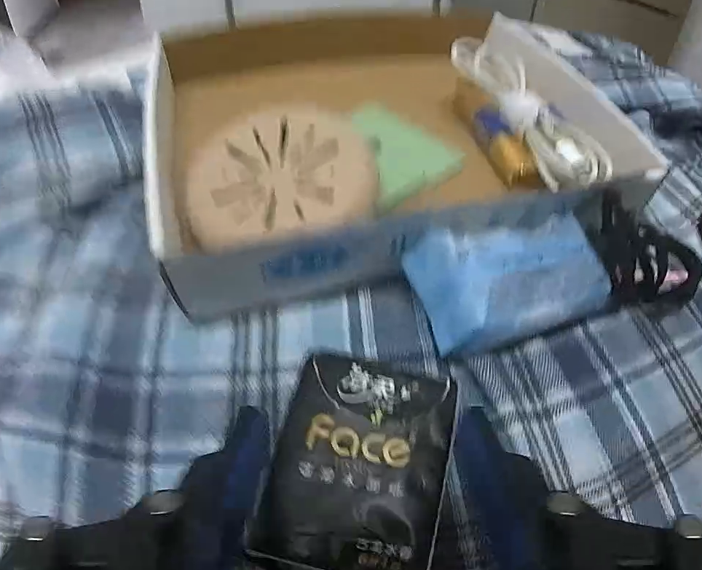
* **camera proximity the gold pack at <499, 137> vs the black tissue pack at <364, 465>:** the black tissue pack
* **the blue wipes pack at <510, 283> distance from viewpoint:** 5.6 inches
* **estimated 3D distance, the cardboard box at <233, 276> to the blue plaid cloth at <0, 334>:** 4.4 inches
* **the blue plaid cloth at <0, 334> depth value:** 5.8 inches
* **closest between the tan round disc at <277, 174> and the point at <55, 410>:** the point at <55, 410>
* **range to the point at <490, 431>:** 4.0 inches
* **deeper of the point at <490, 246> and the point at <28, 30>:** the point at <28, 30>
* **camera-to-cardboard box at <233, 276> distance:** 5.7 inches
